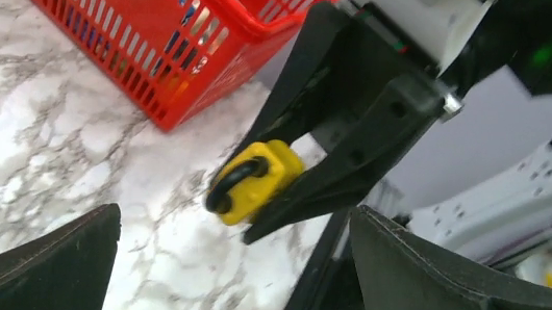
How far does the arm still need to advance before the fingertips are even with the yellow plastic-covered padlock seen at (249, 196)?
That'd be 0.036 meters.
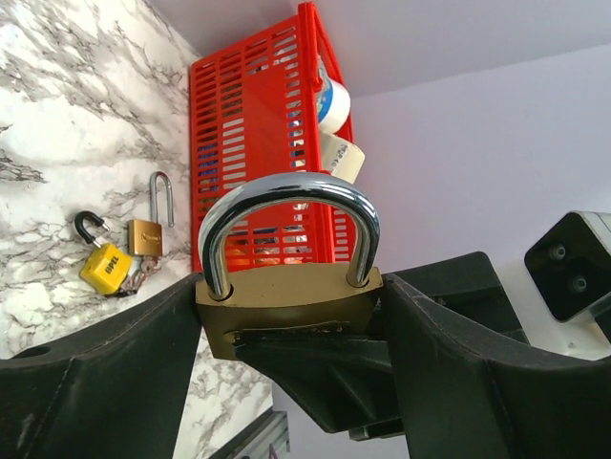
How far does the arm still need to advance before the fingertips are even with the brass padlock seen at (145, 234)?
That'd be 0.229 meters.
